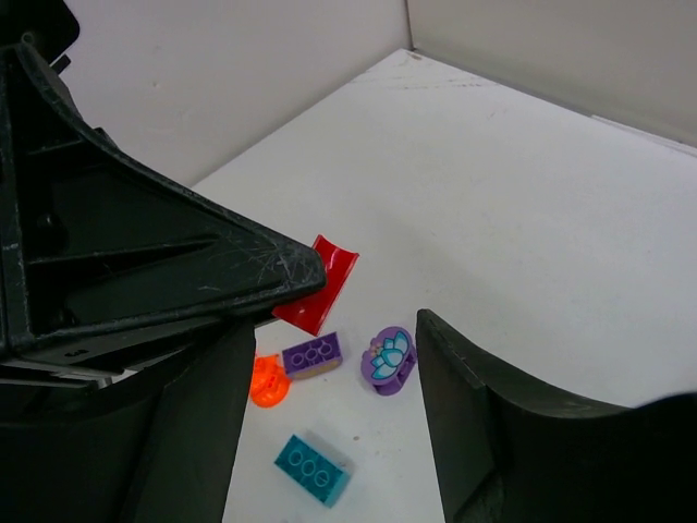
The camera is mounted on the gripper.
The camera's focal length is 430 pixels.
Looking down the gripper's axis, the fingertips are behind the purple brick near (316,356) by 0.133 m.
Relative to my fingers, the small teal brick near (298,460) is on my left.
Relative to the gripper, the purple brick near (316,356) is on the left.
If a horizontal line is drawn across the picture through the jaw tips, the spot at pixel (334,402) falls below it.
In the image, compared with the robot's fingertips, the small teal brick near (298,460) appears lower.
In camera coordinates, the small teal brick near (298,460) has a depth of 0.393 m.
